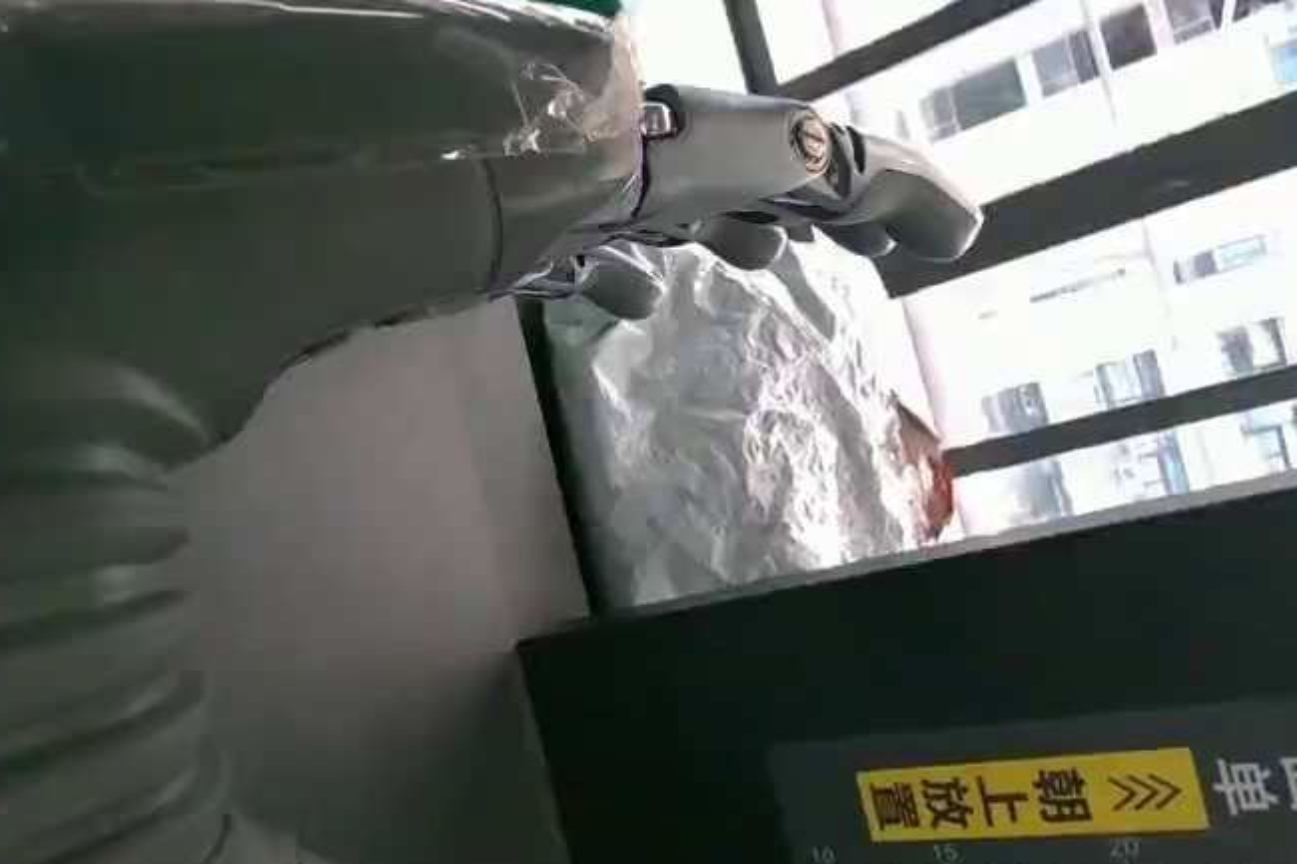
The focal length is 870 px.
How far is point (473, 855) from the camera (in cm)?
28.7
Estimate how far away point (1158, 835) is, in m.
0.23
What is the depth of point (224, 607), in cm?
23.4
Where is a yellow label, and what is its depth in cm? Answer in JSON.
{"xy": [1108, 793], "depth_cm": 23.8}
